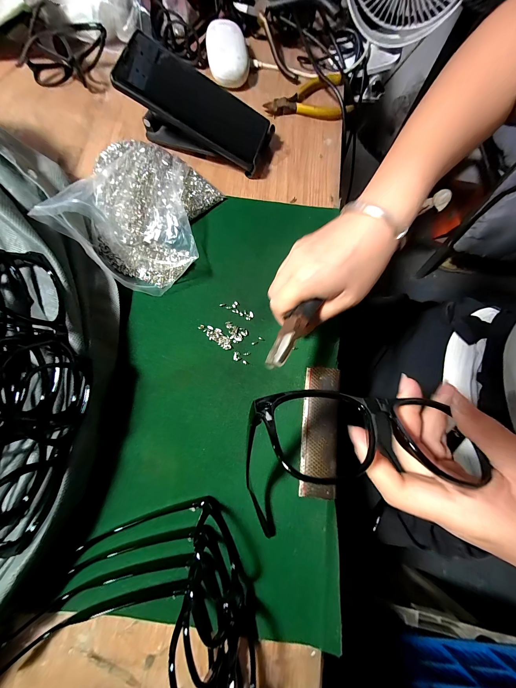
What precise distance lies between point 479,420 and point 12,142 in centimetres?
47.2

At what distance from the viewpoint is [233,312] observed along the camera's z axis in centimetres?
27.5

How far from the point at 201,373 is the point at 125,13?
49.5 centimetres

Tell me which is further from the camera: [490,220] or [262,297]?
[490,220]

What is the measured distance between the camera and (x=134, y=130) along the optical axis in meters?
0.335

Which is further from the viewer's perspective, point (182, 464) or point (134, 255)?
point (134, 255)

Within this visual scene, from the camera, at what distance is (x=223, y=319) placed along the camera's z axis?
0.896 ft

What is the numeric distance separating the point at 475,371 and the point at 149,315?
1.189 feet

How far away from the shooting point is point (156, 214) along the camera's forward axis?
28.1 centimetres

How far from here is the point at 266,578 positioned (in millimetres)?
214

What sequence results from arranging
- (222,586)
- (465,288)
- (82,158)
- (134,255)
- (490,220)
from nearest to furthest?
(222,586) → (134,255) → (82,158) → (490,220) → (465,288)

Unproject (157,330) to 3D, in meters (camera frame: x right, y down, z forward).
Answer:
(-0.107, -0.014, 0.270)

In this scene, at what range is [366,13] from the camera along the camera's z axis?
369 mm

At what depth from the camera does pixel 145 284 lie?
0.281 meters

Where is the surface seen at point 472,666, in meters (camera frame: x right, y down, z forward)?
(0.426, 0.640, 0.504)

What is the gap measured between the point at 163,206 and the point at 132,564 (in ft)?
1.135

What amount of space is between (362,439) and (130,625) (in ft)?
0.801

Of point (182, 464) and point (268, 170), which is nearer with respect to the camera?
point (182, 464)

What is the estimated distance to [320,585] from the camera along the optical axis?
0.691ft

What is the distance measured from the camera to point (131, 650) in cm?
20.3

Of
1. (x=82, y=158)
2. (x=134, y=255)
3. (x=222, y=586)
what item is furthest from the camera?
(x=82, y=158)

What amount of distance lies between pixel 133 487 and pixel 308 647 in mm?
193

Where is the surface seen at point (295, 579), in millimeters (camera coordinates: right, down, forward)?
(32, 198, 214)
